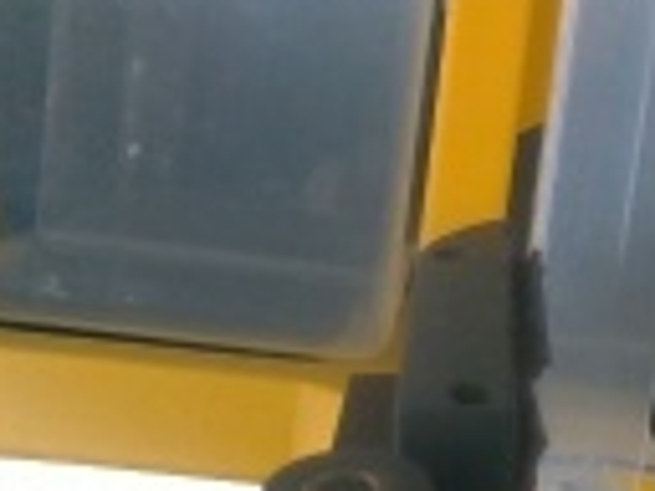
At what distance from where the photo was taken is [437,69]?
158 millimetres

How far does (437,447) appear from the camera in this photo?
0.074 meters

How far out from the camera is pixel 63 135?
168mm

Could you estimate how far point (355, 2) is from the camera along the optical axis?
0.160m

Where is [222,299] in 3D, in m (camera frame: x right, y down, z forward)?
(-0.014, 0.008, 0.164)

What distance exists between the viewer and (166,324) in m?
0.164

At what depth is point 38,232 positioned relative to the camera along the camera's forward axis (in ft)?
0.551

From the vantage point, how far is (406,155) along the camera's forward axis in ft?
0.525

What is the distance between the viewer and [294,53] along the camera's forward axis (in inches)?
6.39

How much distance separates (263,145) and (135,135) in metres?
0.019

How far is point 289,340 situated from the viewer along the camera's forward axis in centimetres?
16.2

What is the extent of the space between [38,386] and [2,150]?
0.036m

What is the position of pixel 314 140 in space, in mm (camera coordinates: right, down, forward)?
(-1, -15, 162)

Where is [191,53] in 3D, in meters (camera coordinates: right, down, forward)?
(-0.019, -0.028, 0.165)
